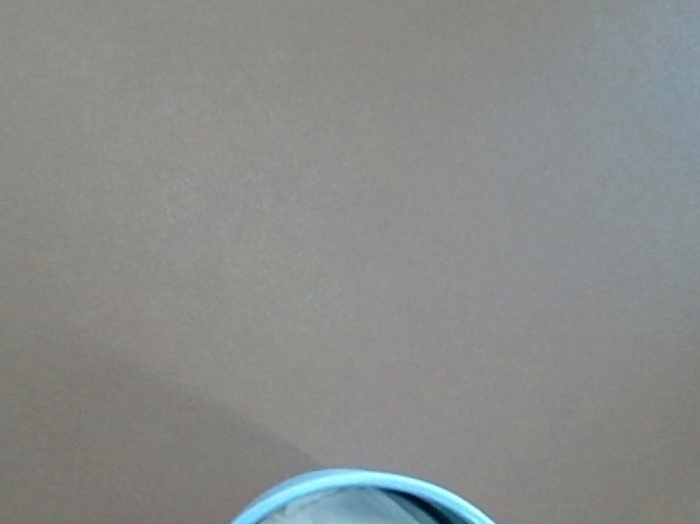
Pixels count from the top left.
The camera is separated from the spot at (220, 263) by 254 millimetres.
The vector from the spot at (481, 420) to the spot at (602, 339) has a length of 51 millimetres.
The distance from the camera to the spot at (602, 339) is 261 millimetres.
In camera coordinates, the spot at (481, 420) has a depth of 252 millimetres.
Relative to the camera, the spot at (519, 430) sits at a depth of 252 millimetres.
